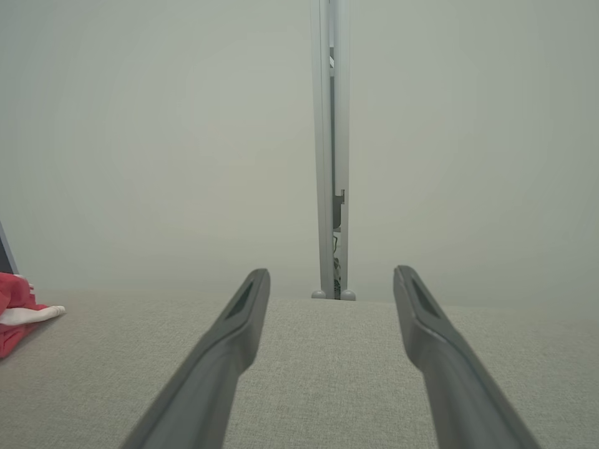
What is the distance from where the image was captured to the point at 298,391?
28.3cm

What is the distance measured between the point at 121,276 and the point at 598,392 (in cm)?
100.8

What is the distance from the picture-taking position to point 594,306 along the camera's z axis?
0.613 meters

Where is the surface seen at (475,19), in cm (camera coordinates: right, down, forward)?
(32.7, -38.4, 56.5)

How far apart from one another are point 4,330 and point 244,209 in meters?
0.472

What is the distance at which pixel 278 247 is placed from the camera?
0.764 metres

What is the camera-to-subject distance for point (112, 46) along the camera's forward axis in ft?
2.396

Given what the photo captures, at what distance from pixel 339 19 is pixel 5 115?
850 millimetres

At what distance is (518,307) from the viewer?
65.8 centimetres

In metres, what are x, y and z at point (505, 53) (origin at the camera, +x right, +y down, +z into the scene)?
(0.389, -0.325, 0.564)

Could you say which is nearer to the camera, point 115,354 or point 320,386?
point 320,386

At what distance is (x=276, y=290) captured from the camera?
0.792 meters

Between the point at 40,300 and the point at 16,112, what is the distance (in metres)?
0.542

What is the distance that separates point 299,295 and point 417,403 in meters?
0.533

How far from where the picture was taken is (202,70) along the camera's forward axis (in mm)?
703

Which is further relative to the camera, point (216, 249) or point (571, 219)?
point (216, 249)

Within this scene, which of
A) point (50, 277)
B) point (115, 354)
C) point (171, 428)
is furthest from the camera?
point (50, 277)

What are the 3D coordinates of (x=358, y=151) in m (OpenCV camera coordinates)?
(0.129, -0.159, 0.676)

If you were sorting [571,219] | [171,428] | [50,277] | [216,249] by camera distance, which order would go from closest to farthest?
[171,428]
[571,219]
[216,249]
[50,277]

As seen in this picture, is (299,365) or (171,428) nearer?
(171,428)

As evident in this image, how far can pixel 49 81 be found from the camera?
78.1 centimetres

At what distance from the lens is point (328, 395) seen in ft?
0.910

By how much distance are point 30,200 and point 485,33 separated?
3.788 ft
